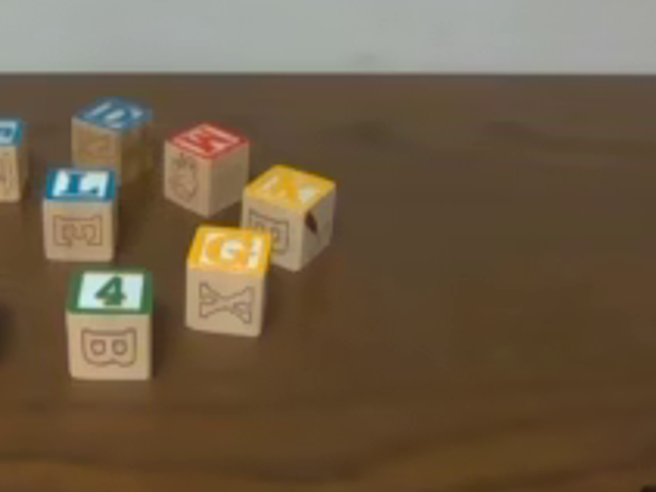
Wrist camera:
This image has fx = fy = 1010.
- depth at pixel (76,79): 60 centimetres
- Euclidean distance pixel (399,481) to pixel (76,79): 35 centimetres
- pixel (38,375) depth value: 37 centimetres
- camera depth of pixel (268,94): 59 centimetres
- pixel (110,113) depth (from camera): 49 centimetres
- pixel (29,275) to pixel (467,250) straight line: 19 centimetres
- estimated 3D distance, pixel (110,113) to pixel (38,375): 17 centimetres
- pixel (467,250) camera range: 47 centimetres
